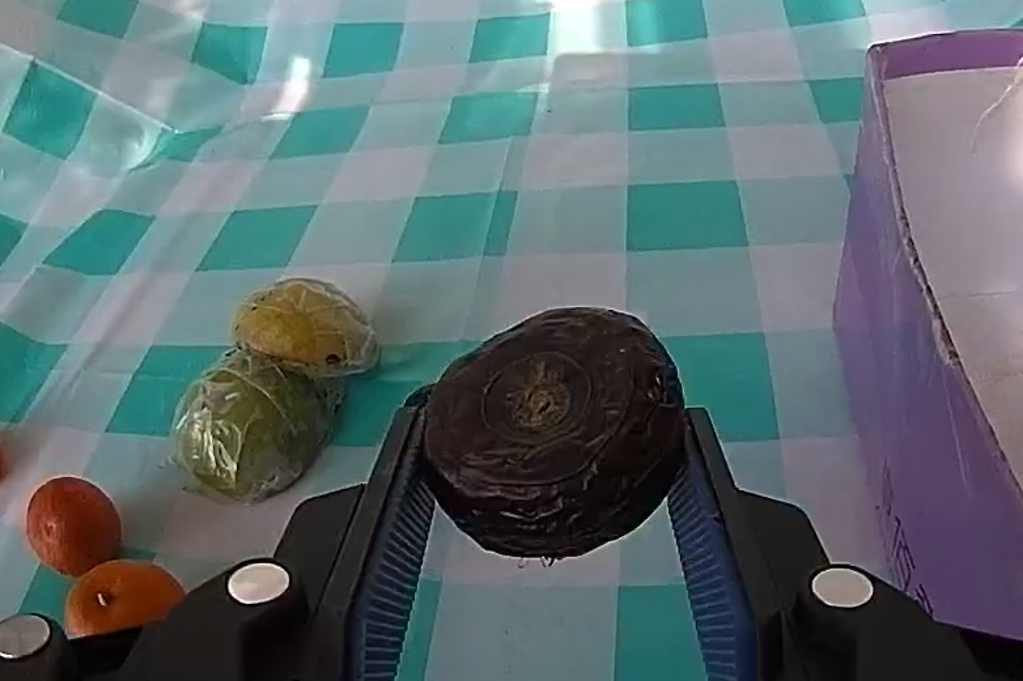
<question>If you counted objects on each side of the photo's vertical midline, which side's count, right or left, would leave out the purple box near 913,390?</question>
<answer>left</answer>
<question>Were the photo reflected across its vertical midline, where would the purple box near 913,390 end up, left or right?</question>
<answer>left</answer>
